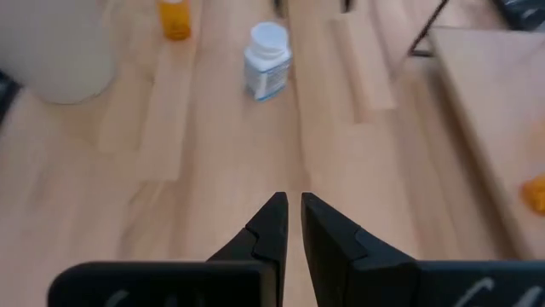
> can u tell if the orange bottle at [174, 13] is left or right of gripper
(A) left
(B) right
(A) left
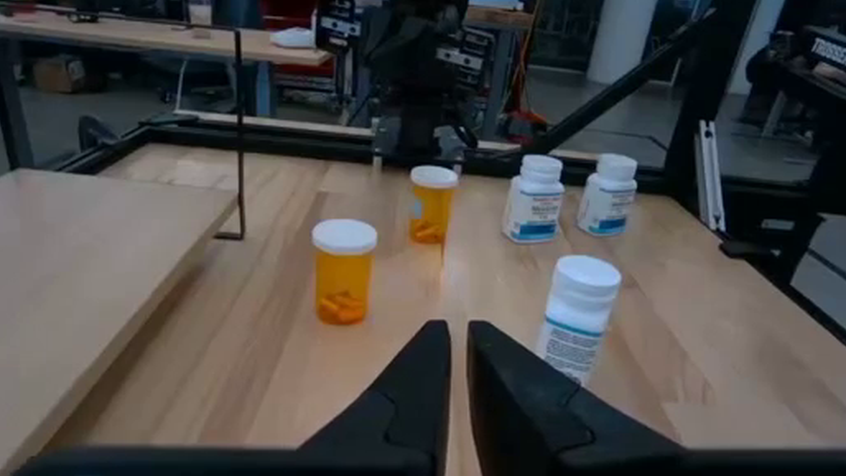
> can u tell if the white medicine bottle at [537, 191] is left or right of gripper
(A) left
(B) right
(B) right
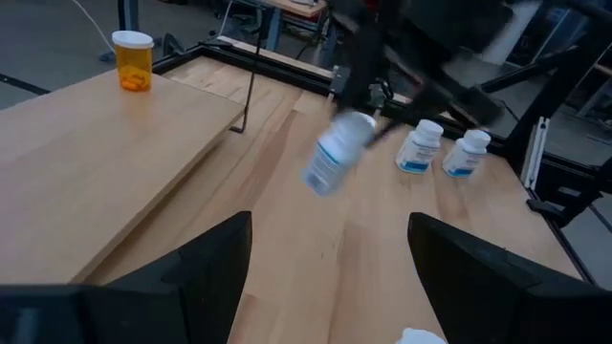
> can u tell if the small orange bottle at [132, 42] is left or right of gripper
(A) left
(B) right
(A) left
